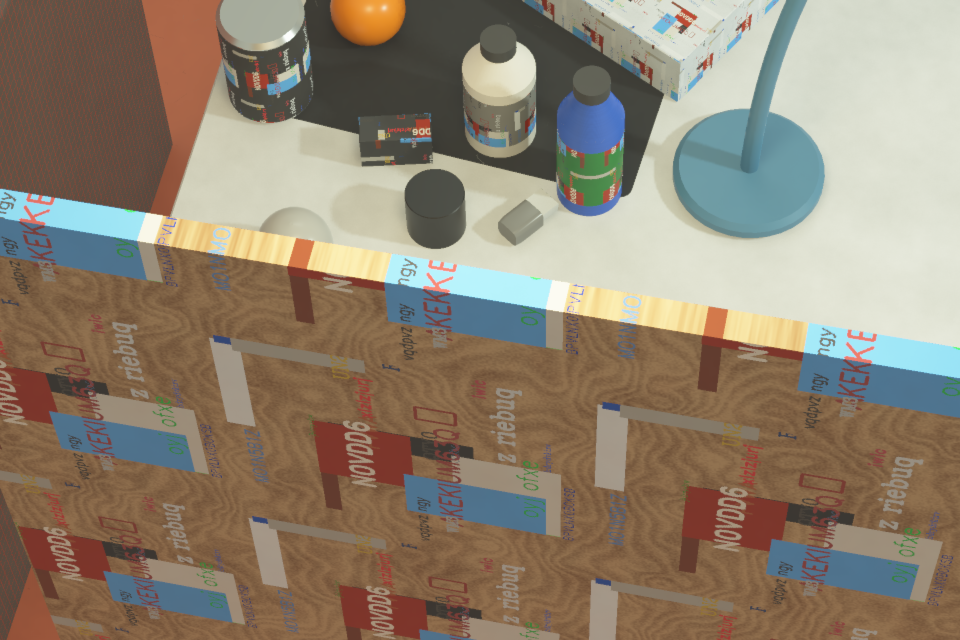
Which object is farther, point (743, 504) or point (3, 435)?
point (3, 435)

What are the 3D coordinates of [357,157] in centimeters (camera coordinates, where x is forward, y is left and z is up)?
(214.3, 10.4, 13.8)

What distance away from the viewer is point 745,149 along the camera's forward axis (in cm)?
208.0

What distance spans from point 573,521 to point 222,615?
1.234 ft

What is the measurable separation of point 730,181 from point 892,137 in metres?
0.153

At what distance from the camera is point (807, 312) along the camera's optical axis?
2.052 m

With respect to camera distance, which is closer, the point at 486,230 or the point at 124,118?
the point at 486,230

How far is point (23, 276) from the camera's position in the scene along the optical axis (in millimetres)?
1544

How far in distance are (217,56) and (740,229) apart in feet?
4.319

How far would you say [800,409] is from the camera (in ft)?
4.869

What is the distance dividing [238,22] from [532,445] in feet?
2.077

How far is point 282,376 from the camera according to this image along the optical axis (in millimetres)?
1583

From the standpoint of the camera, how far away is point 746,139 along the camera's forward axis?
6.790 feet

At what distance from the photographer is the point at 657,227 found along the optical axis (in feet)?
6.885

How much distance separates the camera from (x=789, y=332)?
1437 mm

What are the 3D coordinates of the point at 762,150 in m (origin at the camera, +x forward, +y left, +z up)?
(2.115, -0.237, 0.142)

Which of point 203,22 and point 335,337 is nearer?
point 335,337
